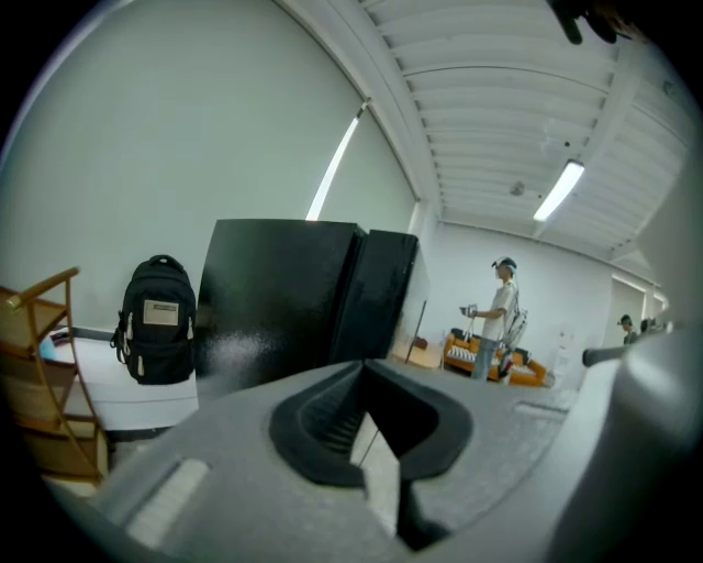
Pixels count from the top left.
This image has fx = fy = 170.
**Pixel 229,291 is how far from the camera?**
Approx. 0.197 m.

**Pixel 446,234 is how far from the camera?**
Approx. 3.001 m.

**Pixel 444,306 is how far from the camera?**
Approx. 2.817 m.

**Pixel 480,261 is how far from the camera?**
Approx. 2.629 m.

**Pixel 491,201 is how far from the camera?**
Approx. 2.121 m.

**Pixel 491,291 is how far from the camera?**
Approx. 2.464 m.

